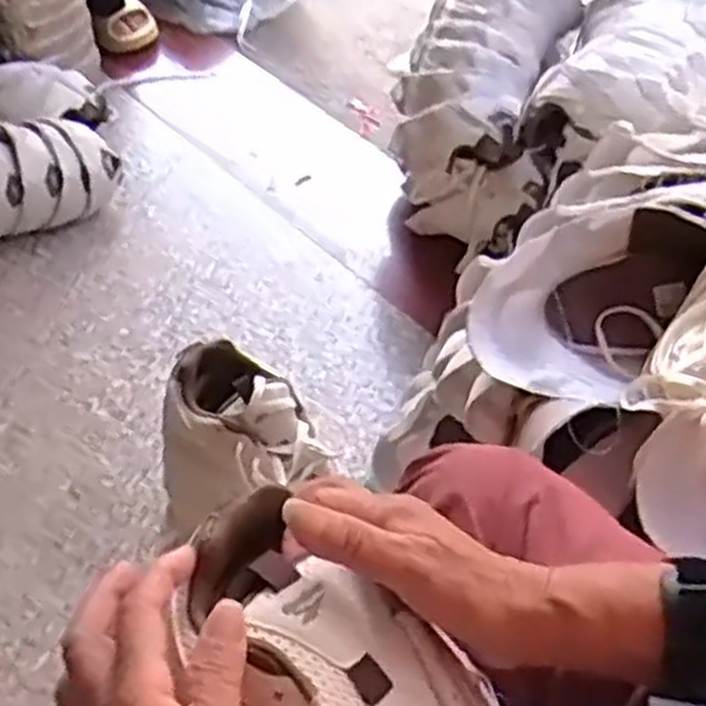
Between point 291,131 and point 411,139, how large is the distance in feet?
1.446

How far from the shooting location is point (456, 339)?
832 millimetres

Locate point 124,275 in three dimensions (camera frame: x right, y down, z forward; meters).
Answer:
(-0.312, -0.107, 1.208)

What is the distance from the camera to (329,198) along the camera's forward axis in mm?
1482

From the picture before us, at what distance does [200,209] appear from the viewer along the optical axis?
4.282 feet

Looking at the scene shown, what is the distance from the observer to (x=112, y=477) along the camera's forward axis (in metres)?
0.991

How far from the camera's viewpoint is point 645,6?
3.742 ft

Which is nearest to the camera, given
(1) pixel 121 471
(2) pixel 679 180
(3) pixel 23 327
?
(2) pixel 679 180

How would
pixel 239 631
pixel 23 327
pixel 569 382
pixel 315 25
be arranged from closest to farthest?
pixel 239 631, pixel 569 382, pixel 23 327, pixel 315 25

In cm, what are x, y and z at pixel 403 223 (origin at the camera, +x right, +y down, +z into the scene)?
(7.3, -18.7, 127.8)

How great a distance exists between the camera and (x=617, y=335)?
29.15 inches

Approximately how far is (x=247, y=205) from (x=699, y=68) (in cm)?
64.9

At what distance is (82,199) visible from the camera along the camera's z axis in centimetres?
121.7

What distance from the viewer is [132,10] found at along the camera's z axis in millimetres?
1553

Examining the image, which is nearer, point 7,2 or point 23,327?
point 23,327

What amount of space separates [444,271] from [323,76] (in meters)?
0.581

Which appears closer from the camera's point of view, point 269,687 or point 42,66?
point 269,687

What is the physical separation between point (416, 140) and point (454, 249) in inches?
6.99

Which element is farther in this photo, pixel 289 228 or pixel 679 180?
pixel 289 228

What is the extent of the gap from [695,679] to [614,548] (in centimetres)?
11.4

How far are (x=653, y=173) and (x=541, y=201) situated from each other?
0.338m

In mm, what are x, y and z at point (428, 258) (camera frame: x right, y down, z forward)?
(106, -134, 1247)

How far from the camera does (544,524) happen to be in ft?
1.596
